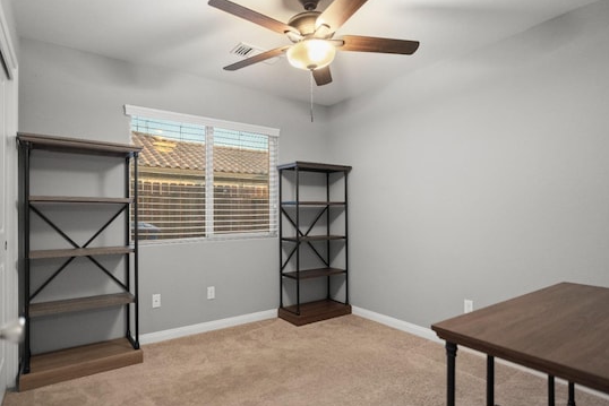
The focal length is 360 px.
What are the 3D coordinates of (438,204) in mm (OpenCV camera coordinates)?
(1212, 12, 3346)

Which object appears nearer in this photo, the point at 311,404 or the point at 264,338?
the point at 311,404

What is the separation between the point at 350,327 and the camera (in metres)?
3.66

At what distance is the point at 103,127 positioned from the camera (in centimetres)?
300

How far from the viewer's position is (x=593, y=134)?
2470 millimetres

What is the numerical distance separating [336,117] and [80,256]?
3086 millimetres

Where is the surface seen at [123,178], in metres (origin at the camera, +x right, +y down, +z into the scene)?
(-1.56, -0.21, 3.06)

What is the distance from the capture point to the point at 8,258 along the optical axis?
227 centimetres

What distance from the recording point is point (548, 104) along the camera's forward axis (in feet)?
8.77

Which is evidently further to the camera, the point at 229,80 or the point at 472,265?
the point at 229,80

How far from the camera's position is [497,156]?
9.65 ft

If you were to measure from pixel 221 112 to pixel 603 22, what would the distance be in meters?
3.04

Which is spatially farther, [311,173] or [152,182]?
[311,173]

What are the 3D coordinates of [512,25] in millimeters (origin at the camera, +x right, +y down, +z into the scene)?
(1487, -1275, 2696)

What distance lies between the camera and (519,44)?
2.82 metres

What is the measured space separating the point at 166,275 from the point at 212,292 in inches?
19.4

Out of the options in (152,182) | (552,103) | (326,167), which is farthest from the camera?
(326,167)

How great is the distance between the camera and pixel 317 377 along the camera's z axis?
8.50 feet

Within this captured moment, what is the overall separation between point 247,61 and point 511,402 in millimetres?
2752

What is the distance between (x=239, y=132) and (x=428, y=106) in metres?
1.89

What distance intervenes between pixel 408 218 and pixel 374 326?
1.15m

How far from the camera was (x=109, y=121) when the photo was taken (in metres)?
3.03

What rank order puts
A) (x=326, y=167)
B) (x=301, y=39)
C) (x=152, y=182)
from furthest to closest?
(x=326, y=167) → (x=152, y=182) → (x=301, y=39)
